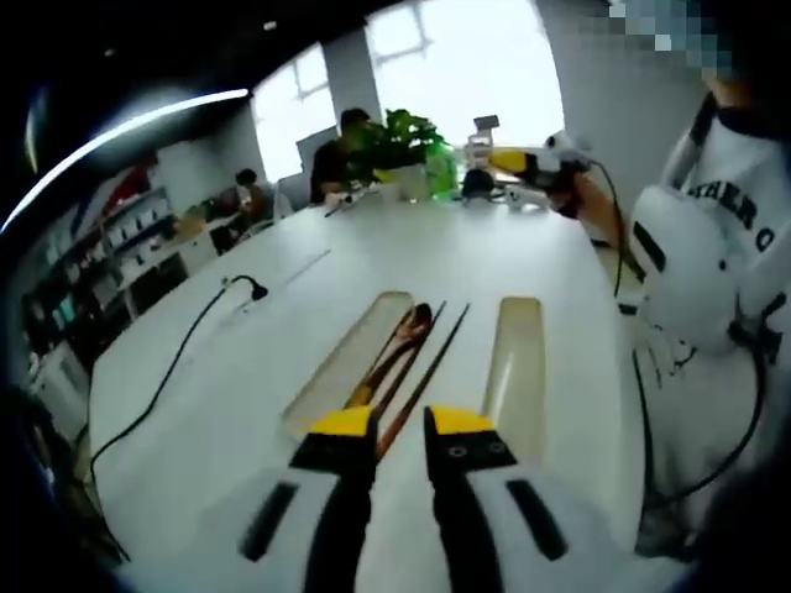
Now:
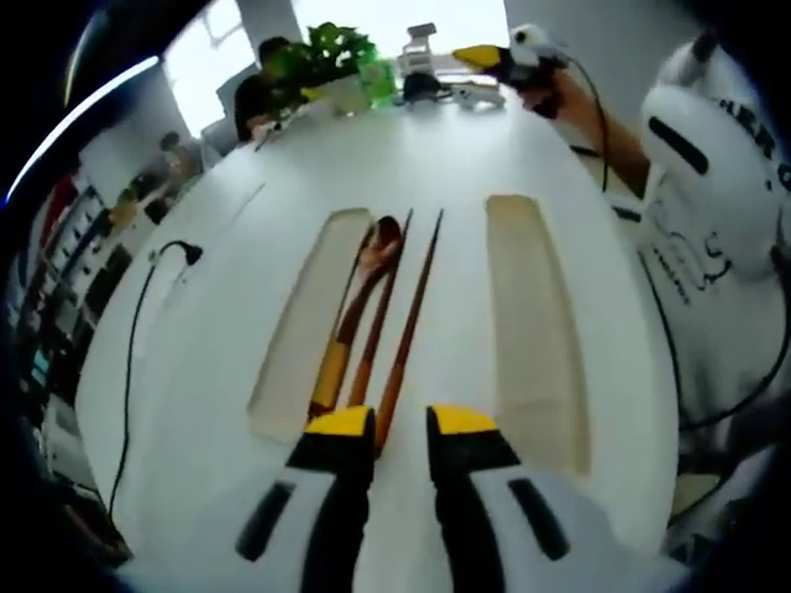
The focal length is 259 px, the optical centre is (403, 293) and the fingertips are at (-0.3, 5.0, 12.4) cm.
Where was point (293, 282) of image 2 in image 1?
[342, 336]
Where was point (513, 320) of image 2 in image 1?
[499, 396]
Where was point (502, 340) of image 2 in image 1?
[487, 409]
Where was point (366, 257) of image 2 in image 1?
[401, 331]
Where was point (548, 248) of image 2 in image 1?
[541, 346]
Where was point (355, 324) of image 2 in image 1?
[382, 376]
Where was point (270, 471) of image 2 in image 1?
[273, 471]
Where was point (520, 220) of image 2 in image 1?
[526, 320]
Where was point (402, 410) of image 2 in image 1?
[401, 440]
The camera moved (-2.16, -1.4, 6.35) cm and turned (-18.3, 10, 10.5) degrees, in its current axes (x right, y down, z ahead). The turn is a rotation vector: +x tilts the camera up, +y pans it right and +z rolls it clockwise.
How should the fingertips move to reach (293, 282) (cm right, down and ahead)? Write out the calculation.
In image 1: (342, 336)
Lens distortion: too large to triangulate
Depth ≈ 23.7 cm
Right of the camera ≈ -10.7 cm
Down from the camera ≈ -1.1 cm
From the fingertips = (right, down, depth) − fingertips = (-10.7, -1.1, 23.7) − (-0.3, 5.0, 12.4) = (-10.4, -6.1, 11.3) cm
If I closed now, would that point be between the fingertips? no
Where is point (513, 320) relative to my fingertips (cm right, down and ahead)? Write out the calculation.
In image 1: (499, 396)
Lens distortion: too large to triangulate
Depth ≈ 17.1 cm
Right of the camera ≈ 7.8 cm
Down from the camera ≈ 1.9 cm
From the fingertips = (right, down, depth) − fingertips = (7.8, 1.9, 17.1) − (-0.3, 5.0, 12.4) = (8.1, -3.1, 4.7) cm
If I closed now, would that point be between the fingertips? no
